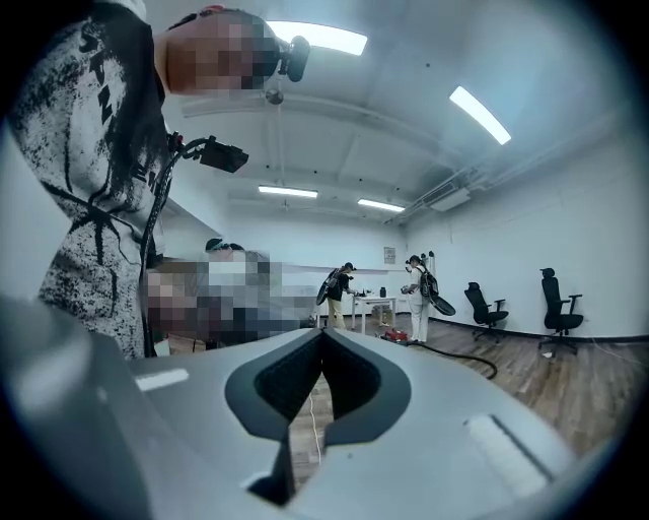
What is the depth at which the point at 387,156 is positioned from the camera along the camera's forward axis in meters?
2.415

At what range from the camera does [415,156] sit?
228.9 cm

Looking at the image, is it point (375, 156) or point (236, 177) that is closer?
point (375, 156)

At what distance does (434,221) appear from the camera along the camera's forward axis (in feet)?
12.741

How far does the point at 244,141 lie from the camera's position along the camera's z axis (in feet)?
7.215

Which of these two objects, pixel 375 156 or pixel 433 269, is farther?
pixel 433 269

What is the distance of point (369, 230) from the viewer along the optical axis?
4783mm

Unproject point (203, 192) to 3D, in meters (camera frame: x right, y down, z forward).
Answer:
(-2.417, -1.255, 2.463)

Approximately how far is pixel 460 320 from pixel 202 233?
6480 millimetres

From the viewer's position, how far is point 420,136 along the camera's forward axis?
6.188 ft

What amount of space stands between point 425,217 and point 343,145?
130.01 inches

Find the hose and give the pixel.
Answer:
(467, 356)

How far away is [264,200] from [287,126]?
2292mm

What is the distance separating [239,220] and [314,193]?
91.09 inches

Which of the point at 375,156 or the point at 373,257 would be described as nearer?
the point at 375,156

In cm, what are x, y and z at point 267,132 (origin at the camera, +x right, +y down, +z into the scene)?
(-95.3, -205.5, 206.9)

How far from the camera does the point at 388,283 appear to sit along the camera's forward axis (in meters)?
4.635

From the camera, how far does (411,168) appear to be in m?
2.554
